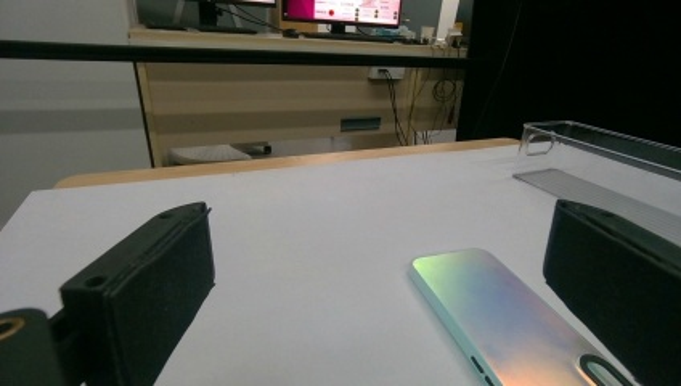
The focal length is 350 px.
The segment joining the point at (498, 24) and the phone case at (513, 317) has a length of one thousand four hundred thirty-five millimetres.
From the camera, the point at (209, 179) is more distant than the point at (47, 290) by one hundred eighty-one millimetres.
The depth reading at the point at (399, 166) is four hundred ninety-two millimetres.
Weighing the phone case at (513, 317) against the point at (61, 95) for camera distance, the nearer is the phone case at (513, 317).
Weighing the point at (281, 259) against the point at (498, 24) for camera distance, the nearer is the point at (281, 259).
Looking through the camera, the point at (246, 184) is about four hundred nine millimetres away.
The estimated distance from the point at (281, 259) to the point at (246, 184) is one hundred fifty-six millimetres.
